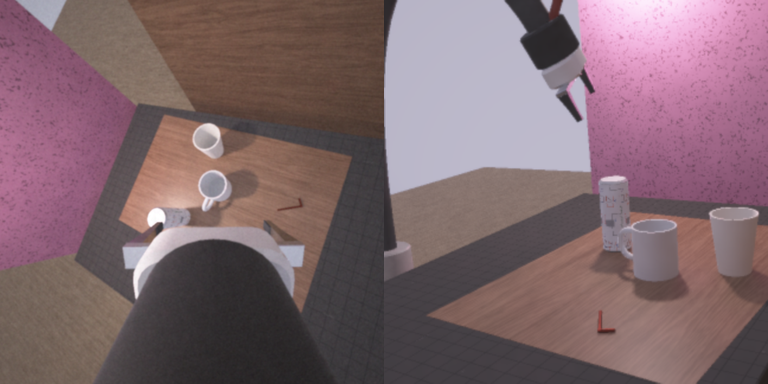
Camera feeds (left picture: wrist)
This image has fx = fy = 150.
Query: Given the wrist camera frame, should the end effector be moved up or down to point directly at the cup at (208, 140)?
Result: Up.
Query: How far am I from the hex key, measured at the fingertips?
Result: 31.1 cm.
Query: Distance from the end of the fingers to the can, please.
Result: 22.3 cm.
